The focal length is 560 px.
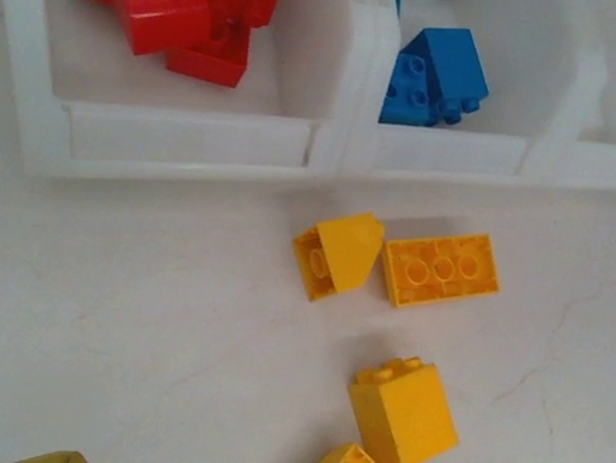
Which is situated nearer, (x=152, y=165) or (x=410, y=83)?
(x=152, y=165)

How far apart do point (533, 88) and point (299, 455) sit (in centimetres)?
21.7

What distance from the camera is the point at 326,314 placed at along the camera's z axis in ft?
0.868

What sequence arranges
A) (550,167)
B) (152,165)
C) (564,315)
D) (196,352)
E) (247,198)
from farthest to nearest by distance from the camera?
(564,315), (550,167), (247,198), (196,352), (152,165)

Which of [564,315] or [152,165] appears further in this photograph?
[564,315]

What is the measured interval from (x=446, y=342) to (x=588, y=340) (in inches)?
4.29

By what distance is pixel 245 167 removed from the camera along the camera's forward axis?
0.760ft

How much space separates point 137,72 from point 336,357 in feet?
0.514

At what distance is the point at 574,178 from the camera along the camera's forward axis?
30.6 centimetres

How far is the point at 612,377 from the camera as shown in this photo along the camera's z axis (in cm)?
32.6

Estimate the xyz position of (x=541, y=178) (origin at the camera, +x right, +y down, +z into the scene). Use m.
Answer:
(0.129, -0.029, 0.297)

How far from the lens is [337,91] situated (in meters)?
0.224

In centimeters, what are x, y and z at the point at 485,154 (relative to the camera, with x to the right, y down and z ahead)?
(8.9, -3.8, 27.4)

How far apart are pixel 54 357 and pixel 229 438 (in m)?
0.076

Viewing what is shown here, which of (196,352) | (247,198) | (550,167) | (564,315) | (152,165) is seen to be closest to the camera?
(152,165)

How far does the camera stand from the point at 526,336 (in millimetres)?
308

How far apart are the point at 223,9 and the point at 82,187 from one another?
0.308ft

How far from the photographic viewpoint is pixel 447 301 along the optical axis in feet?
0.960

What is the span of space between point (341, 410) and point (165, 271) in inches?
4.01

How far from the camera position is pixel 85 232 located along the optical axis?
0.769ft

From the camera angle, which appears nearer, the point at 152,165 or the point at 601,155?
the point at 152,165

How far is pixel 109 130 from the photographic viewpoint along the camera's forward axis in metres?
0.207

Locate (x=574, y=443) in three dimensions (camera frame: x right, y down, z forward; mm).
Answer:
(156, 124, 303)
